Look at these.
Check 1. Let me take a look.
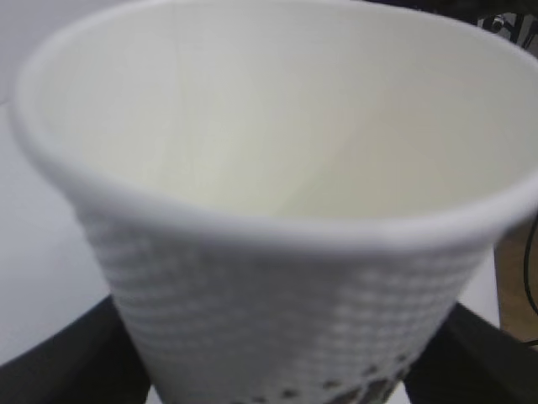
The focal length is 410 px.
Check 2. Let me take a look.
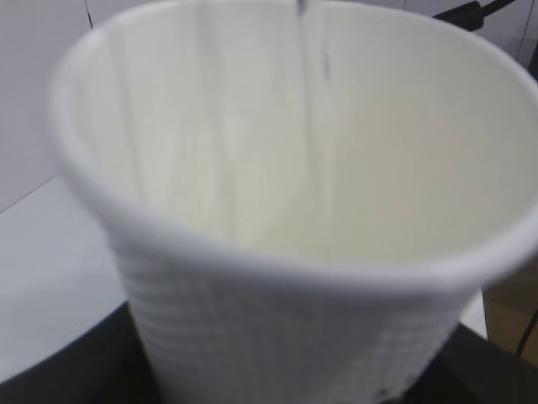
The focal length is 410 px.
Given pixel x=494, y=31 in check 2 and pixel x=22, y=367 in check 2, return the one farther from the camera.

Pixel x=494, y=31 in check 2.

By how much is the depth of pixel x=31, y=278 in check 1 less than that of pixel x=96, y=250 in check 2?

7.3 inches.

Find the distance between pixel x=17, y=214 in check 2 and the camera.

~21.6 inches.

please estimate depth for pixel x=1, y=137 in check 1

~18.1 inches.

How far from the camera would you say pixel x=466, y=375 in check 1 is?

~2.9 inches.

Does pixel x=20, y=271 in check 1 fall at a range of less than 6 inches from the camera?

No.

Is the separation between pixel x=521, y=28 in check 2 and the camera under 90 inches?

Yes.

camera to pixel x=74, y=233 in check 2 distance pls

~20.2 inches.

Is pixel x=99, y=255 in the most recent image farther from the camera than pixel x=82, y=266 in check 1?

Yes.

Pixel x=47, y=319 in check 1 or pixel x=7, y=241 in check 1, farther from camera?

Pixel x=7, y=241 in check 1.

